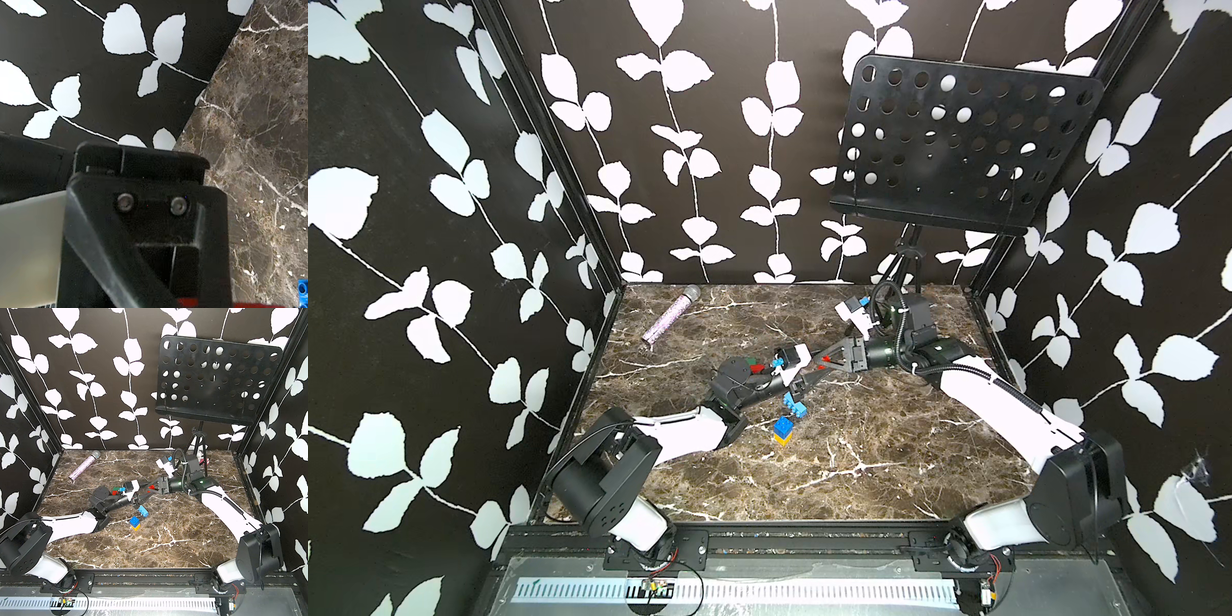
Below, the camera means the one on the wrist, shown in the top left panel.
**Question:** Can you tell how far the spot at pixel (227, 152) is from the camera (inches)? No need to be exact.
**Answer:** roughly 21 in

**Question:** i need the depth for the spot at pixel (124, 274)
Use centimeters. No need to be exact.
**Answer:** roughly 9 cm

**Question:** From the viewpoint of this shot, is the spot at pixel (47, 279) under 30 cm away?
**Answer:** yes

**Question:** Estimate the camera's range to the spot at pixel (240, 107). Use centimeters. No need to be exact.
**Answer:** roughly 54 cm

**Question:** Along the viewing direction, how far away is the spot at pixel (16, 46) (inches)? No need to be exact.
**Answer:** roughly 25 in

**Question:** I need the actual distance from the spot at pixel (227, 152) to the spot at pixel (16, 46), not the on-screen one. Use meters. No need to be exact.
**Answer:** roughly 0.45 m

